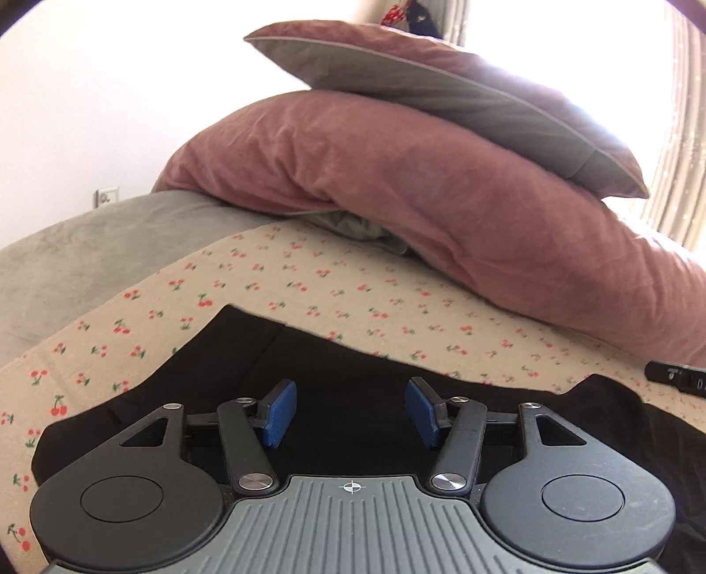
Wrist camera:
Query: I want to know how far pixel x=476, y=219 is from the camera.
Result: 33.2 cm
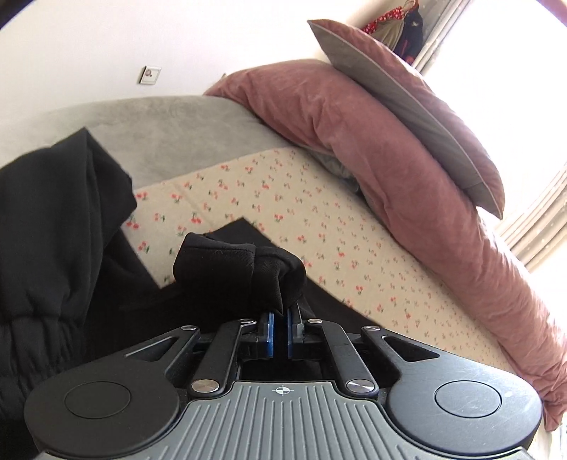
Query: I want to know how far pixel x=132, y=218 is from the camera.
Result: 24.3 cm
